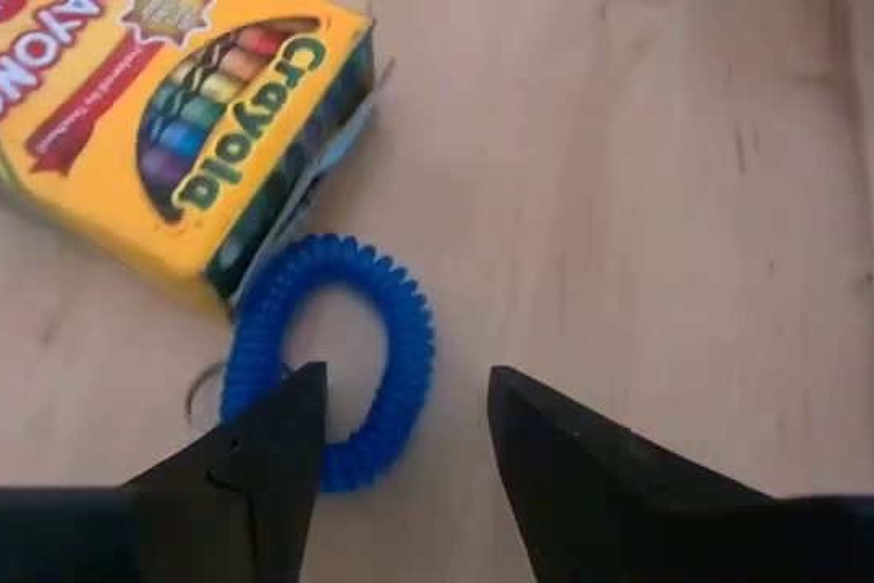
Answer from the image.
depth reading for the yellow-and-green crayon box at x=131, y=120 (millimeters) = 111
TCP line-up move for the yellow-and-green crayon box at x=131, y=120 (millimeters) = 61 left, then 51 up
